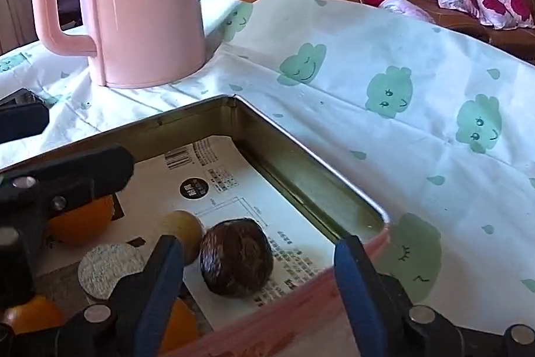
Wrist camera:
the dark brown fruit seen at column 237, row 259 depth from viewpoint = 161 mm
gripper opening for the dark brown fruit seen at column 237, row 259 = 35 mm
